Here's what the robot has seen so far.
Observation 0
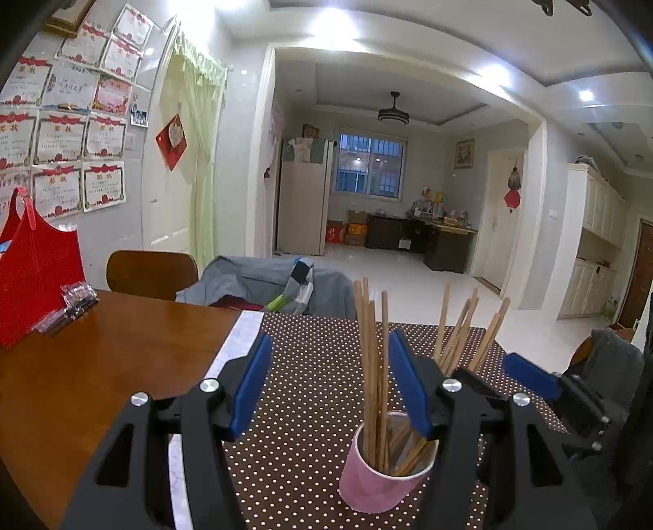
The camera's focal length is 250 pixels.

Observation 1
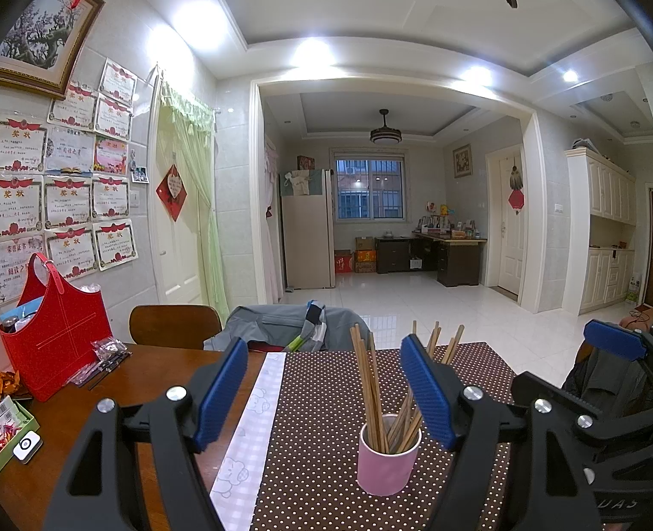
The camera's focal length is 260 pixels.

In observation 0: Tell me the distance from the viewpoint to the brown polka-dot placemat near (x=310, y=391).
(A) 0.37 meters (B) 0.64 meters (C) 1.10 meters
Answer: A
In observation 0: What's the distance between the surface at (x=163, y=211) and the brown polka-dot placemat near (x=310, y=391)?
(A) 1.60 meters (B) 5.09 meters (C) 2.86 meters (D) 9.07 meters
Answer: A
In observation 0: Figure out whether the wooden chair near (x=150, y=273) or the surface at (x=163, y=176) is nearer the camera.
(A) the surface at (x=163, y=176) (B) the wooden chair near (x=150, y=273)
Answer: B
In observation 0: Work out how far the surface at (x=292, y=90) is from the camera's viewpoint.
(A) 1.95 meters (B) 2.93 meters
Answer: B
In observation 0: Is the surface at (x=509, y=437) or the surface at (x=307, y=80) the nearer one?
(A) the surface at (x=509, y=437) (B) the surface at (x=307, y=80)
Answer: A
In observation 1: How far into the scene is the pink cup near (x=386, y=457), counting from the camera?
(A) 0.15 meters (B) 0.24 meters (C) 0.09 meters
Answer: B
